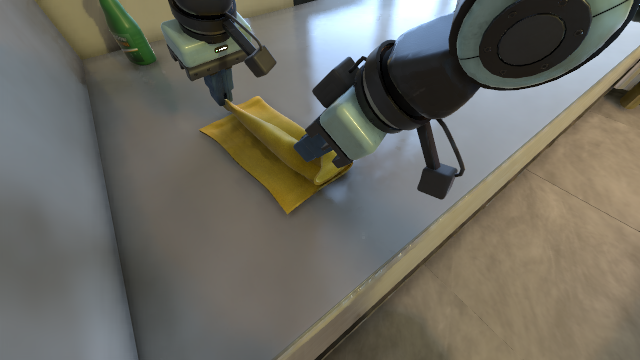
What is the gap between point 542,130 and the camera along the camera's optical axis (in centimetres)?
39.3

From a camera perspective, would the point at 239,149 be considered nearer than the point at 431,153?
No

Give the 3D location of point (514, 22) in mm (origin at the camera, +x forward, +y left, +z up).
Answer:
(103, -84, 68)

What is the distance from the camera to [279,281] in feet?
0.823

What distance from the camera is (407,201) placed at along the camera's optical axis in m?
0.310

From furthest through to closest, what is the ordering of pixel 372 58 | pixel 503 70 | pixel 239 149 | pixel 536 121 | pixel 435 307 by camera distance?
1. pixel 435 307
2. pixel 536 121
3. pixel 239 149
4. pixel 372 58
5. pixel 503 70

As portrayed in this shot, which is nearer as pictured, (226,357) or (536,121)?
(226,357)

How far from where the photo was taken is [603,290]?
30.75 inches

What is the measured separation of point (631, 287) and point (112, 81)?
1.640 metres

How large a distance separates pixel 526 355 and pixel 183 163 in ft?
3.329

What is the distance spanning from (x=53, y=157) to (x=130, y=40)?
435 millimetres

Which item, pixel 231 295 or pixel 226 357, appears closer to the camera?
pixel 226 357

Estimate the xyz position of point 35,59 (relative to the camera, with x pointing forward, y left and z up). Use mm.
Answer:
(364, 437, 185)

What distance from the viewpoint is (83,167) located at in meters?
0.316

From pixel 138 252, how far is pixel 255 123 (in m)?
0.223

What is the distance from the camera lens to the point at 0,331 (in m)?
0.128

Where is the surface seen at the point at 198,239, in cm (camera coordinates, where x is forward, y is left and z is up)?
(28.5, 14.6, -7.2)

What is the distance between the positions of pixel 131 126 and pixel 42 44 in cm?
21.2

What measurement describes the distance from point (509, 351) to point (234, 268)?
0.871m

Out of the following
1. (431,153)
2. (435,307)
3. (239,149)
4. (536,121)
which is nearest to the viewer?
(431,153)

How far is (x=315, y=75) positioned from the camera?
534 mm

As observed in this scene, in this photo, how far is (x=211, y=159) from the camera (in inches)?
14.67

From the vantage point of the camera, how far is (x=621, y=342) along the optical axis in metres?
0.692
